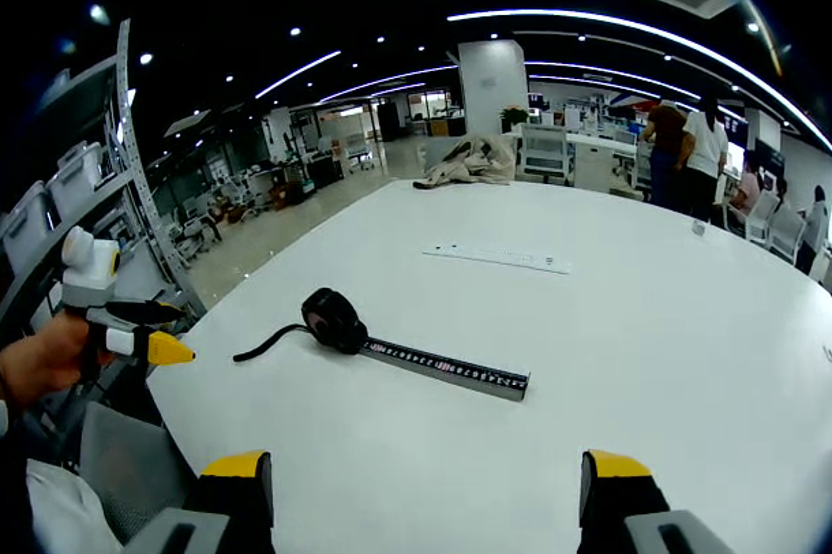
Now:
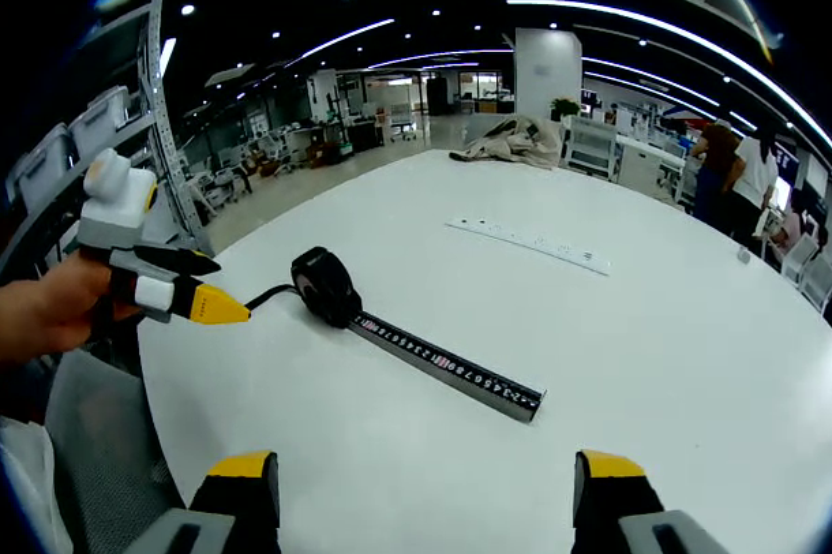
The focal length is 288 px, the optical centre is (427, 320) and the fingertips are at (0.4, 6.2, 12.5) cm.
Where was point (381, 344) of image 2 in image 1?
[390, 361]
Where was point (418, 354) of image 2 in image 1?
[423, 363]
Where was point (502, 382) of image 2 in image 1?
[494, 373]
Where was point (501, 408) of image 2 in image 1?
[496, 393]
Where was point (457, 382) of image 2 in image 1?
[457, 380]
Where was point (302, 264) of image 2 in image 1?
[312, 304]
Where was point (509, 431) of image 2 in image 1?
[503, 413]
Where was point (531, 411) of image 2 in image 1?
[521, 392]
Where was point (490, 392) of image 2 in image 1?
[486, 382]
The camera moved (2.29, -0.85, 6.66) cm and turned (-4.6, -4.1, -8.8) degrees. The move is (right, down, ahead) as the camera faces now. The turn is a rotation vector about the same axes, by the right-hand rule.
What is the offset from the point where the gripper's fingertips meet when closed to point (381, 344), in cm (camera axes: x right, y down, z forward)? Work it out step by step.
Same point in image 1: (390, 361)
Lens distortion: small
Without the rotation = (390, 361) rotated by (4.6, 4.1, 8.8) degrees = (407, 333)
Parallax in x = 407 - 381 = 26 px
Pixels from centre = 407 - 427 = -20 px
Depth = (focal length * move right - pixels from centre * move ahead) / parallax = (288 * 2.29 - (-20) * 6.66) / 26 = (659.52 - (-133.2)) / 26 = 792.72 / 26 = 30.5 cm
Right of the camera = (x - centre x) * depth / focal length = (381 - 427) * 30.5 / 288 = -4.9 cm
Down from the camera = (y - centre y) * depth / focal length = (344 - 320) * 30.5 / 288 = 2.5 cm
Offset = (right, down, depth) - fingertips = (-4.9, 2.5, 30.5) - (0.4, 6.2, 12.5) = (-5.3, -3.7, 18.0) cm
Between the fingers? no
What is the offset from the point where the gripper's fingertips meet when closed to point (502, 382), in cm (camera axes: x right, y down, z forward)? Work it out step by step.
Same point in image 1: (494, 373)
Lens distortion: small
Without the rotation = (494, 373) rotated by (4.6, 4.1, 8.8) degrees = (508, 361)
Parallax in y = 361 - 382 = -21 px
Pixels from centre = 361 - 320 = 41 px
Depth = (focal length * move down - pixels from centre * move ahead) / parallax = (288 * (-0.85) - 41 * 6.66) / (-21) = (-244.8 - 273.06) / (-21) = -517.86 / (-21) = 24.7 cm
Right of the camera: about 6.7 cm
Down from the camera: about 5.5 cm
Offset = (right, down, depth) - fingertips = (6.7, 5.5, 24.7) - (0.4, 6.2, 12.5) = (6.3, -0.7, 12.2) cm
Between the fingers? no
